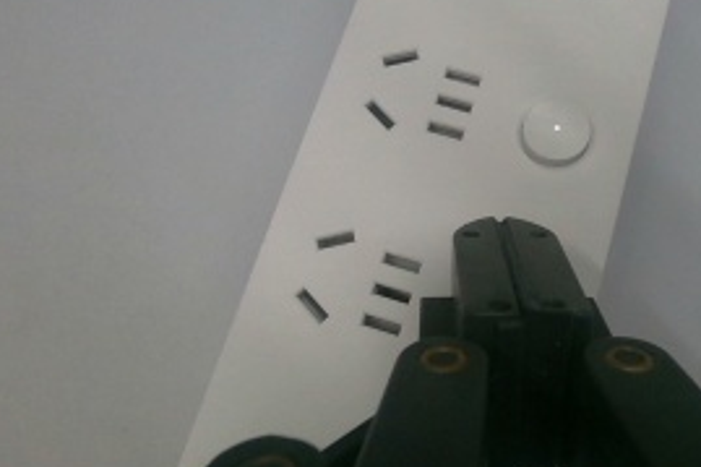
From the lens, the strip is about 11.8 centimetres away.
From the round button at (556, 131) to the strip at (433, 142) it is 2.5 centimetres.
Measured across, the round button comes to 1.4 centimetres.
